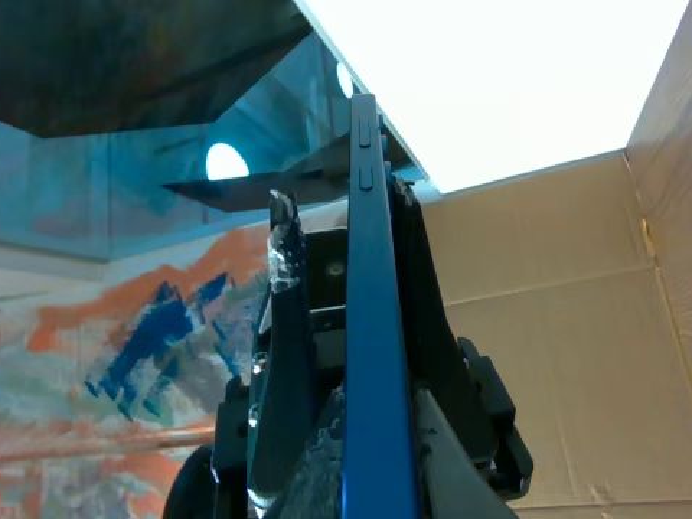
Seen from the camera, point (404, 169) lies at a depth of 93 centimetres.
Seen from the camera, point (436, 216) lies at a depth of 95 centimetres.
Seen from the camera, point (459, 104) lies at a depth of 64 centimetres.
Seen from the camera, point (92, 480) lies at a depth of 116 centimetres.
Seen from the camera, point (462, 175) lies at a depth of 88 centimetres.
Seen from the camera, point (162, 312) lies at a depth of 117 centimetres.
